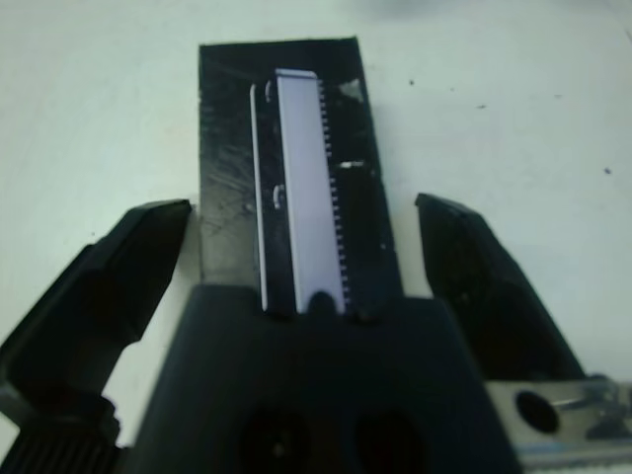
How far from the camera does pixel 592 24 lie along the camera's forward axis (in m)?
0.135

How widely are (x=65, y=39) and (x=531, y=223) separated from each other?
0.219m

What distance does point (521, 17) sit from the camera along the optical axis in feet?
0.443

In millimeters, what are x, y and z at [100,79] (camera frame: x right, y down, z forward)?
(-87, -70, 127)

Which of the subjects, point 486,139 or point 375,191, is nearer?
point 375,191

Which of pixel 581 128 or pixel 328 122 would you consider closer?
pixel 328 122

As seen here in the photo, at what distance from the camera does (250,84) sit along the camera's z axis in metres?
0.098

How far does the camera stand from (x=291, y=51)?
0.332 feet

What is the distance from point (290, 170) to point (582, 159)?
0.125 metres

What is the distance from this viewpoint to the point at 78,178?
11.6 centimetres

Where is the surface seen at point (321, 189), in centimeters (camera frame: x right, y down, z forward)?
(0.7, -1.5, 8.9)

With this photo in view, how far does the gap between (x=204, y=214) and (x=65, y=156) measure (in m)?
0.081

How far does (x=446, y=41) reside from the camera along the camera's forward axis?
0.133 metres

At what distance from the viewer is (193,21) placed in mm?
135

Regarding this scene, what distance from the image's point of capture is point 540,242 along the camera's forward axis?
11.2 centimetres

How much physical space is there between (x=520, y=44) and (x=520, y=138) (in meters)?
0.049

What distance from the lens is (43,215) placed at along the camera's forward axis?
11.3 centimetres

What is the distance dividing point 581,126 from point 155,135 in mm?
181

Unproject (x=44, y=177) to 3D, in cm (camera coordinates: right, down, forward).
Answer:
(-10.2, -2.5, 11.6)

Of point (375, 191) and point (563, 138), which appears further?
point (563, 138)

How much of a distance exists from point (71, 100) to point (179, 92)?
0.153ft
